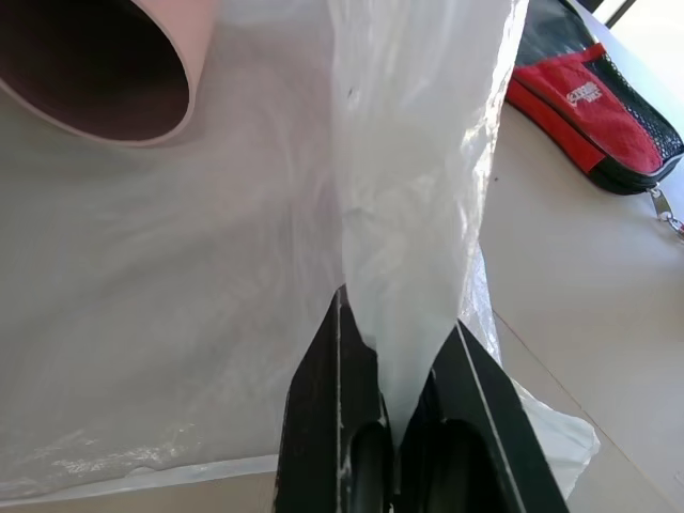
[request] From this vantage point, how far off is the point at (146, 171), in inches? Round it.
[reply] 7 in
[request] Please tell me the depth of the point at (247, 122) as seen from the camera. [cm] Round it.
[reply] 22 cm
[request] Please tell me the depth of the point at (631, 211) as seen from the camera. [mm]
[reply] 309 mm
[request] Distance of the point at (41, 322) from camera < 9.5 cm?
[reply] no
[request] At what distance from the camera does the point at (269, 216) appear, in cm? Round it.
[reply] 20 cm
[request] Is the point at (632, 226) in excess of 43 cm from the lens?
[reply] no
